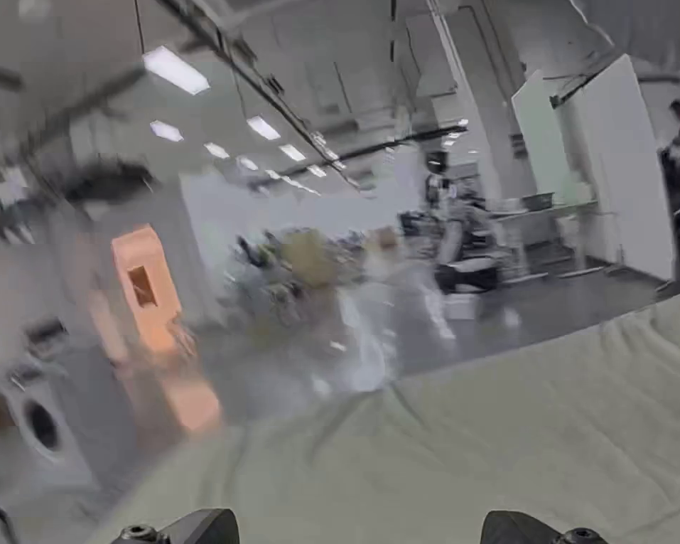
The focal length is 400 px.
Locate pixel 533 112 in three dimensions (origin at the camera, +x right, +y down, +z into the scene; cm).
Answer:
(202.7, -179.2, 386.8)

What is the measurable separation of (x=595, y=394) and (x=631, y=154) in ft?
9.029

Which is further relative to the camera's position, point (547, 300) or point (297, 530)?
point (547, 300)

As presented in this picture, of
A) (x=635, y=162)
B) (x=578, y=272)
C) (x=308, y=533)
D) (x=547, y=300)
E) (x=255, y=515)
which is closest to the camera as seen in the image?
(x=308, y=533)

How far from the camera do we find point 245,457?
1.108 m

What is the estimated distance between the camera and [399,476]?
28.82 inches

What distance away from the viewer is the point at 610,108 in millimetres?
2593

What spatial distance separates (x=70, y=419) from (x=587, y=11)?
10.326 ft

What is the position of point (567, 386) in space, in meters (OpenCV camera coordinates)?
(0.531, 0.252, 0.817)

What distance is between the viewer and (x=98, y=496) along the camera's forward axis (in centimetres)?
195.8

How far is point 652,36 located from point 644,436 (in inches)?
53.36

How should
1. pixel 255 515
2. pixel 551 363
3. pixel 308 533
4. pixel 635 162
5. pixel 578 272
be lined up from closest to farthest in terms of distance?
pixel 308 533, pixel 255 515, pixel 551 363, pixel 635 162, pixel 578 272

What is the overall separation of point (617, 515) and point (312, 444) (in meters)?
0.808

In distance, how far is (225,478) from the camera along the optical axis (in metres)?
1.000

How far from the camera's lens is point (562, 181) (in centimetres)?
368.8

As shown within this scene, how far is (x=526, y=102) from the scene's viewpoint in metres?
3.931

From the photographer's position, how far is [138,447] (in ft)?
7.771

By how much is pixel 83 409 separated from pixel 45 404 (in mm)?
252

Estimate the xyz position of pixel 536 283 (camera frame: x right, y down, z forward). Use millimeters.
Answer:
(2086, 71, 3982)

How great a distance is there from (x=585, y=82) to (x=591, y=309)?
1.954 meters

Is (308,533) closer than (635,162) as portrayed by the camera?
Yes

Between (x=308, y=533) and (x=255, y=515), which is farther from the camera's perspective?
(x=255, y=515)

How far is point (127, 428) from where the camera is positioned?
234.7cm
